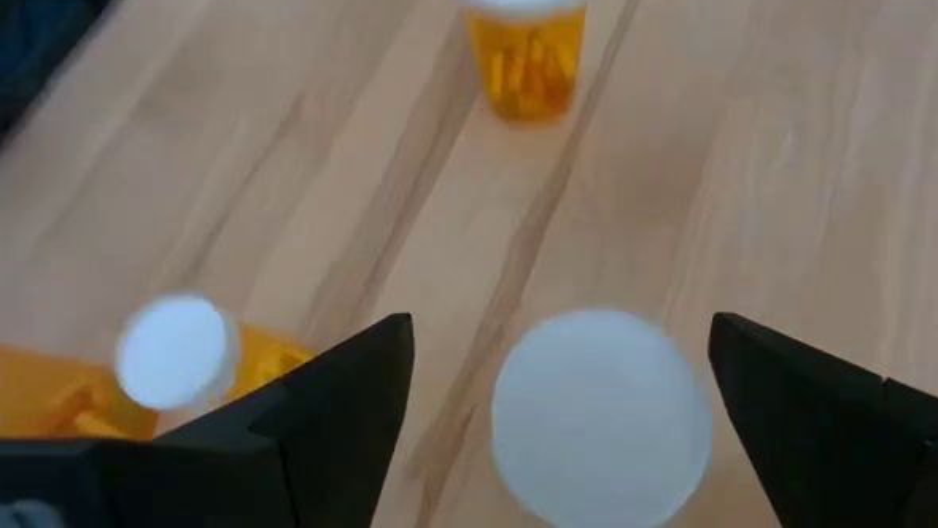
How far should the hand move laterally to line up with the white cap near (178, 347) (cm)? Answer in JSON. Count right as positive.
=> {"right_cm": -8.8}
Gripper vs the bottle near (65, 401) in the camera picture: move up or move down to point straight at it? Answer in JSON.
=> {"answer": "down"}
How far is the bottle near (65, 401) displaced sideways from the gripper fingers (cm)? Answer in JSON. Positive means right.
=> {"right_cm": -14.5}
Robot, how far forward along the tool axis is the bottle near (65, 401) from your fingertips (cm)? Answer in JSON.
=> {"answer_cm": 3.2}
